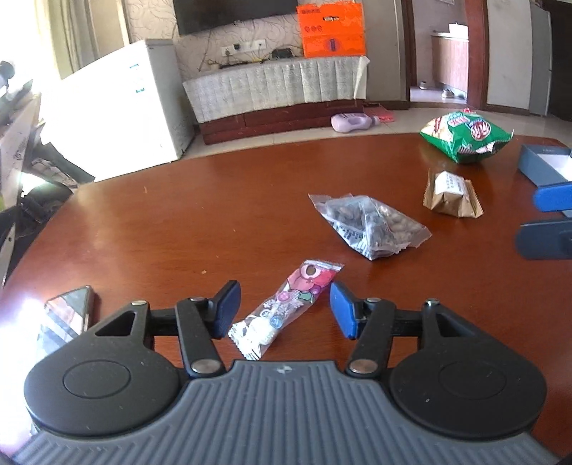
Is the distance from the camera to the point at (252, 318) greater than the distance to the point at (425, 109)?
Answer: No
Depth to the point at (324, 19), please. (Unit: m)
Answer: Approx. 1.28 m
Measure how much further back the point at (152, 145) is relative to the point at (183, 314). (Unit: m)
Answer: Approx. 1.46 m
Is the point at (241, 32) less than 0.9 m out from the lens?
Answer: No
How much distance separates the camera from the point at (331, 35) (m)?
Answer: Approx. 1.36 m
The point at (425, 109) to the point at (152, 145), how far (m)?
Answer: Approx. 2.24 m
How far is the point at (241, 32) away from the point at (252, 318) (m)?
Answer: Approx. 2.15 m
